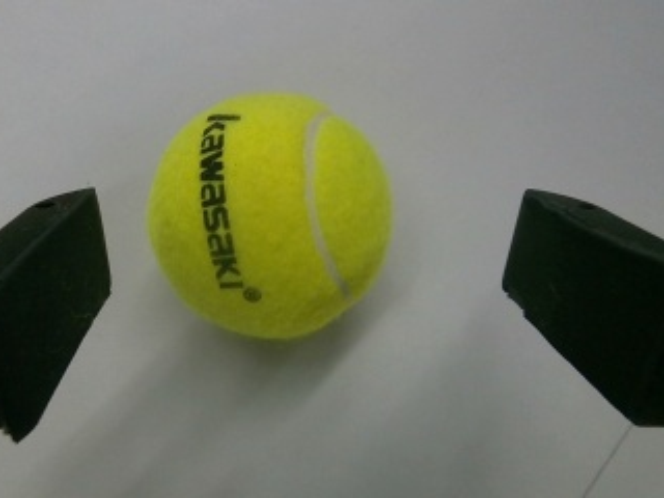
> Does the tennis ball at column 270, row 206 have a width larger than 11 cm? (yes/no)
No.
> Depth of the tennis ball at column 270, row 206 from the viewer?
It's about 9.3 cm away.
